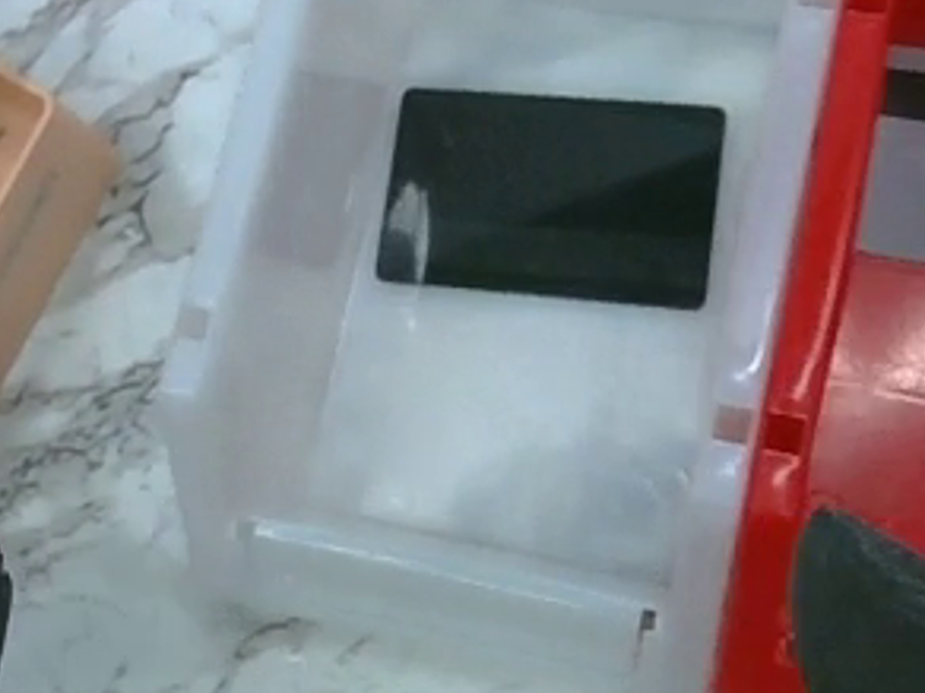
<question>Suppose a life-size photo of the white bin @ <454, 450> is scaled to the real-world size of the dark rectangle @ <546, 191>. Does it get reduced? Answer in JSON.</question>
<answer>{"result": "yes"}</answer>
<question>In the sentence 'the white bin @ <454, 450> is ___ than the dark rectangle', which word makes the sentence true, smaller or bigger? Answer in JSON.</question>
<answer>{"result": "bigger"}</answer>
